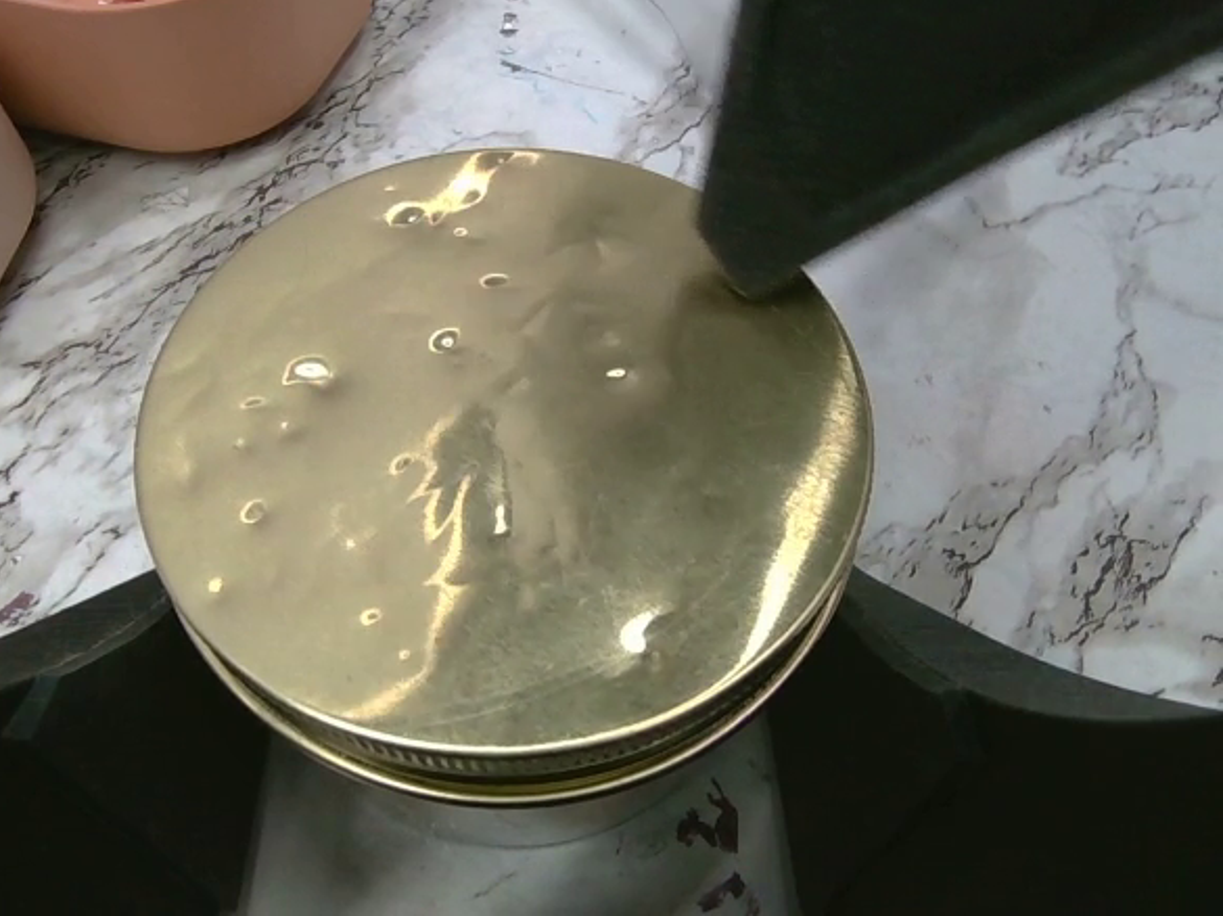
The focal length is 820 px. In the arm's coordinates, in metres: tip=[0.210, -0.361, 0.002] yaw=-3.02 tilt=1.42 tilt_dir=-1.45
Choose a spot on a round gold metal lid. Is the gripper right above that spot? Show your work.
Round gold metal lid: at (496, 492)
Going straight down, the gripper lands at: (523, 528)
Error right in the image ≈ -0.001 m
Error up in the image ≈ -0.023 m (measured in the arm's xy plane; from this camera angle, the point appears above the landing spot)
Image right, in the arm's axes = (cos(yaw), sin(yaw)) = (cos(-3.02), sin(-3.02)) = (-0.993, -0.121)
Image up, in the arm's axes = (-sin(yaw), cos(yaw)) = (0.121, -0.993)
Move = error right * image right + error up * image up = -0.001 * (-0.993, -0.121) + (-0.023) * (0.121, -0.993) = (-0.002, 0.023) m
Target = tip + move = (0.210, -0.361) + (-0.002, 0.023) = (0.208, -0.338) m
Length of the move = sqrt((-0.002)^2 + 0.023^2) = 0.023 m
Lined up (within 0.02 m)? 0.023 >= 0.02, so no
